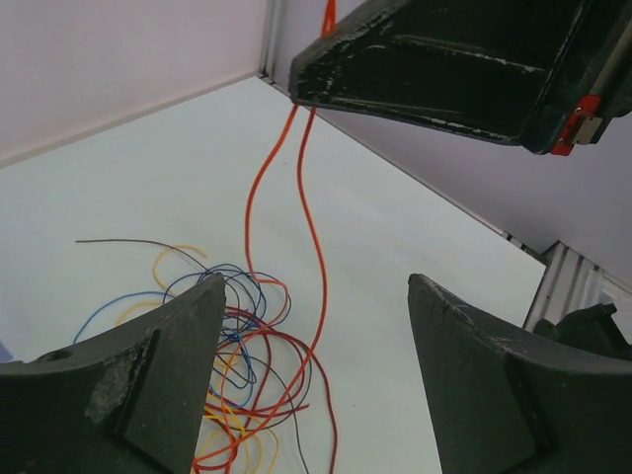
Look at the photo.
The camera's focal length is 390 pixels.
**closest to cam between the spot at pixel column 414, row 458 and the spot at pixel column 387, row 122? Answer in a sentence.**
The spot at pixel column 414, row 458 is closest.

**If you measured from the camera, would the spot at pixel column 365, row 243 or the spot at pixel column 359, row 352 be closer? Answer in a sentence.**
The nearer one is the spot at pixel column 359, row 352.

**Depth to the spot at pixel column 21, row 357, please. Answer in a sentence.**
That's 0.388 m.

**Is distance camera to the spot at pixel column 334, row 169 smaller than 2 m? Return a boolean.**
True

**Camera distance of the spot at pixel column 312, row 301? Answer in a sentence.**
I'd say 0.512 m.

